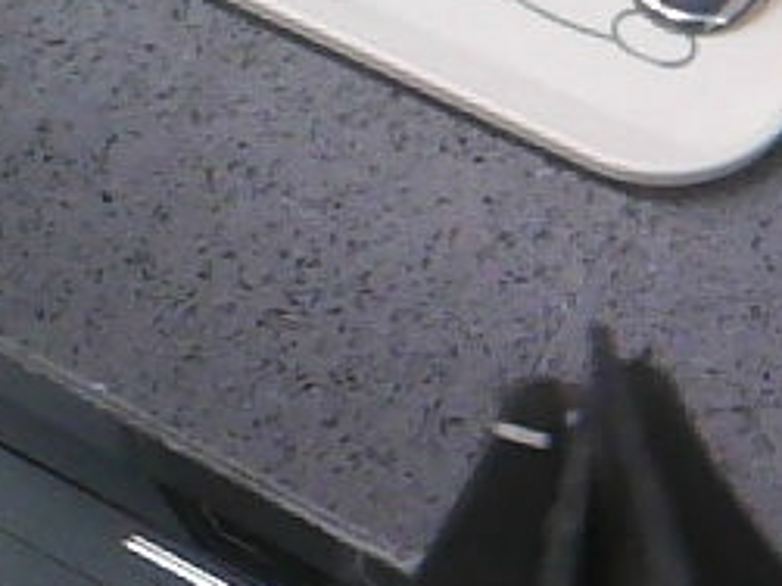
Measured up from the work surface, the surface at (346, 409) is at 0.000 metres.
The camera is 0.293 metres above the work surface.
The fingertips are 0.179 metres off the work surface.
